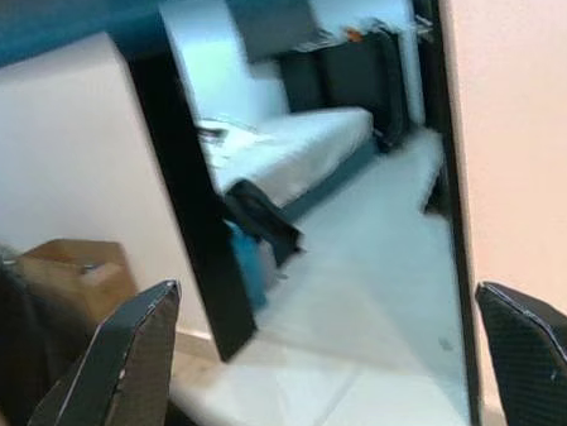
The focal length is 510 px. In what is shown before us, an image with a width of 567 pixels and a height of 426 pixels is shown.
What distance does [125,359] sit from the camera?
0.080 metres

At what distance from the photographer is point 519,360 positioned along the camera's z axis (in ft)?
0.296

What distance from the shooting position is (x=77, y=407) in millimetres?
72

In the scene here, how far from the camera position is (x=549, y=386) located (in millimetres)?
80

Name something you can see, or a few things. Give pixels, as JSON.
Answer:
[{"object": "bed", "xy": [287, 152]}]

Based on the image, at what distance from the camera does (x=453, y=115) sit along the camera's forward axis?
90.9 cm

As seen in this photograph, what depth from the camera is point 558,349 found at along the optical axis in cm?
8.0
